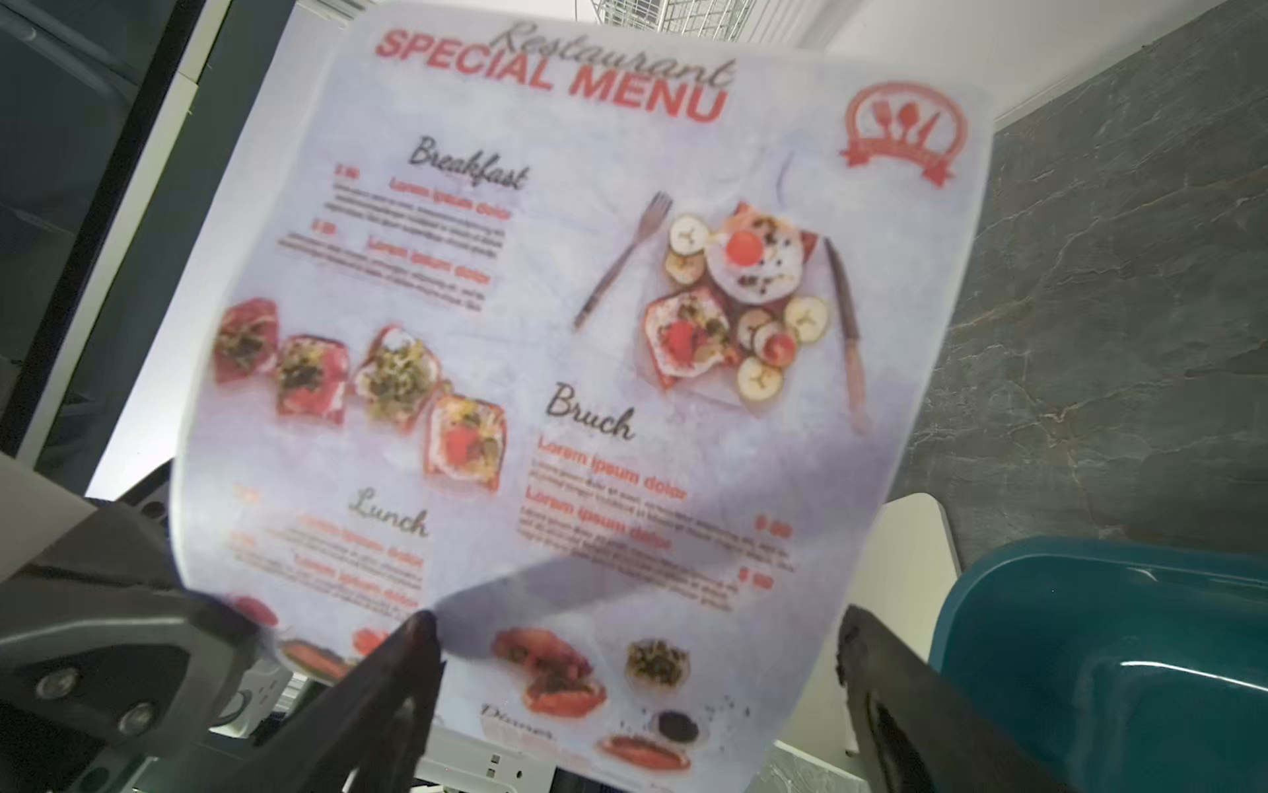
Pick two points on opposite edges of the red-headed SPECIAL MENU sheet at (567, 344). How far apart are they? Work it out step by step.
Actual span: about 14.6 cm
Edges: (438, 721), (673, 37)
Span in the image = sqrt((673 - 438)^2 + (721 - 37)^2) = 723 px
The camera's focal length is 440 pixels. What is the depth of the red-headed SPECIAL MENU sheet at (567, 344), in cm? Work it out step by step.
Distance = focal length * actual span / span in the image = 440 * 14.6 / 723 = 8.9 cm
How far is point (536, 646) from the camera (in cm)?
9.1
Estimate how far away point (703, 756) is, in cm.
8.8
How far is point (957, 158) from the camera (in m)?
0.081
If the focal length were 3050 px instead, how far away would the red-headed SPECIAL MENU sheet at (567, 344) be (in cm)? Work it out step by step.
Distance = focal length * actual span / span in the image = 3050 * 14.6 / 723 = 61.6 cm
